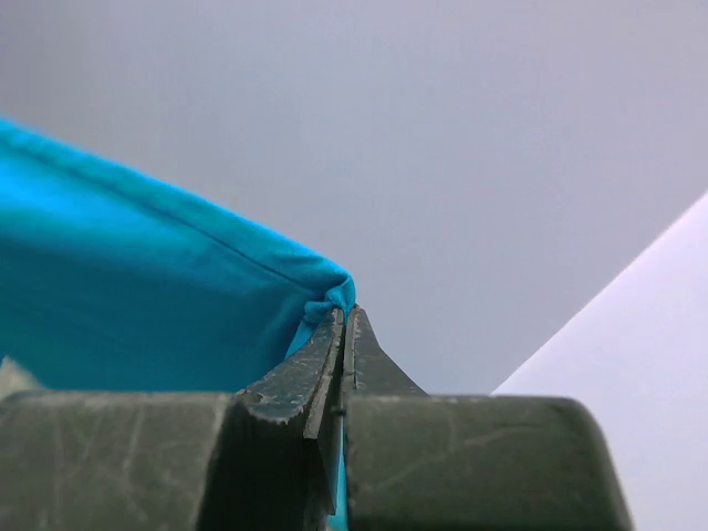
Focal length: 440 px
how far between the surface at (303, 169) and the surface at (455, 69)
Use cm. A rough figure will do. Tell me briefly.
That's roughly 29 centimeters.
Is the surface at (688, 294) more remote from the camera than the surface at (172, 301)? Answer yes or no.
Yes.
What's the depth of the surface at (663, 22) in this frame, in cm? A rough figure will do. Tell me briefly.
53 centimeters from the camera.
Camera-to-surface at (531, 115) range, in cm? A rough figure will do. Tell me briefly.
That's 62 centimeters.
distance from camera to the surface at (688, 304), in cm? A rough figure will do. Tell me briefly.
52 centimeters.
Compute the depth of the surface at (455, 69) in camera coordinates. Use cm. A rough figure will do. Tell me briefly.
It's 62 centimeters away.
distance from camera to the surface at (303, 169), in cm? A rough figure will do. Tell me briefly.
75 centimeters, roughly.
Measure how far the surface at (688, 304) and the surface at (663, 22) are from each other. Use cm. A rough figure will do. Tell me briefly.
About 35 centimeters, straight-line.
